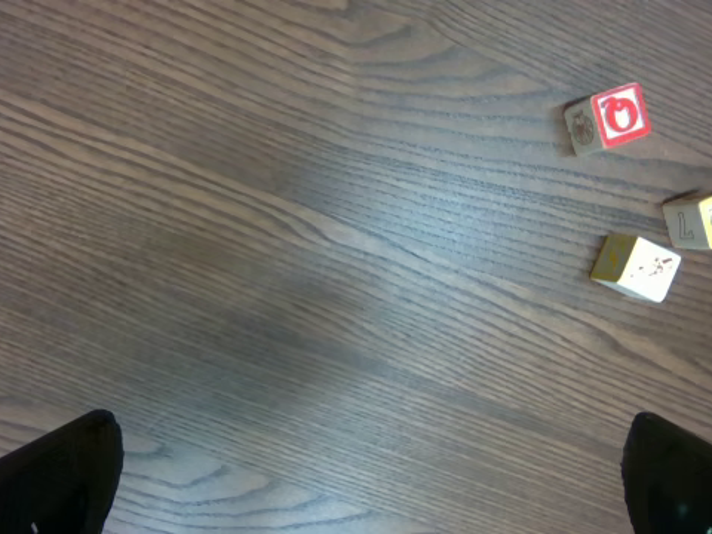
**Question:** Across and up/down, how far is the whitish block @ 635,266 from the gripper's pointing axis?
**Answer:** It's 15.4 centimetres to the right and 4.6 centimetres down.

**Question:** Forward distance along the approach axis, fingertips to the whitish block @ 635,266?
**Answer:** Estimated 17.5 centimetres.

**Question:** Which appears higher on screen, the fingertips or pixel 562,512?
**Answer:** In the image, the fingertips appear higher than pixel 562,512.

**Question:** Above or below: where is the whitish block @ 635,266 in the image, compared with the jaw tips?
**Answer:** The whitish block @ 635,266 appears above the jaw tips in the image.

